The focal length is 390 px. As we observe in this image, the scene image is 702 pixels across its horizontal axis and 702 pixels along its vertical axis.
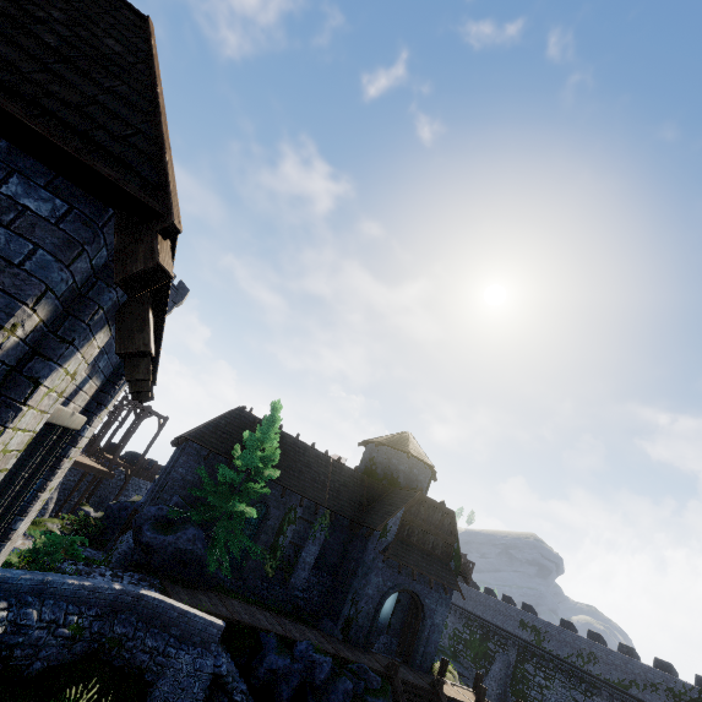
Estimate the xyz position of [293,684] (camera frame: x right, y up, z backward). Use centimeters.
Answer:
(-229, -1326, -1498)

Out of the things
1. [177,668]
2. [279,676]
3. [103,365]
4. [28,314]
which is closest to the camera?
[28,314]

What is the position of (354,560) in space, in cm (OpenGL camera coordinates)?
(21, -1292, -2357)

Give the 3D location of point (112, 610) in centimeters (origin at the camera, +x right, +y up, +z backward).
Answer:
(-732, -798, -1150)

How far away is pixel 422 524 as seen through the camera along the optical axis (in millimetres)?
24018

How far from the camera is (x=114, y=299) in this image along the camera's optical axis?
134 inches

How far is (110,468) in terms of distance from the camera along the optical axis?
121 ft

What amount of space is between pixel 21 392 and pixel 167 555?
1760 cm

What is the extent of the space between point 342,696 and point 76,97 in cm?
2055

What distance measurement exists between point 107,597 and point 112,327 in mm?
11804

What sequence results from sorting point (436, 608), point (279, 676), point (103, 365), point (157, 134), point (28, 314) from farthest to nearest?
point (436, 608)
point (279, 676)
point (103, 365)
point (157, 134)
point (28, 314)

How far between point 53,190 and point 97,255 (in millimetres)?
511

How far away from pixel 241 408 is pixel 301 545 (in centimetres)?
924

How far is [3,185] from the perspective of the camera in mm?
2588

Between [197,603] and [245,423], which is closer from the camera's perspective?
[197,603]

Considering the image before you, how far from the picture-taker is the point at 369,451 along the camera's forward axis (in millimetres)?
29983

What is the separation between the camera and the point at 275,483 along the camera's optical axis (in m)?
23.4

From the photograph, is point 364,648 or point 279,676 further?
point 364,648

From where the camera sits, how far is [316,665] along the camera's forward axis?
51.6ft

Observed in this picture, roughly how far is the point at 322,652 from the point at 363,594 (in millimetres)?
5490

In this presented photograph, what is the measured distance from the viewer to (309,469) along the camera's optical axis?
25.1 metres

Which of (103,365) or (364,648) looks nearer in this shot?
(103,365)

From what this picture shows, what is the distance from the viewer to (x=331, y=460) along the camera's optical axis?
26.9m
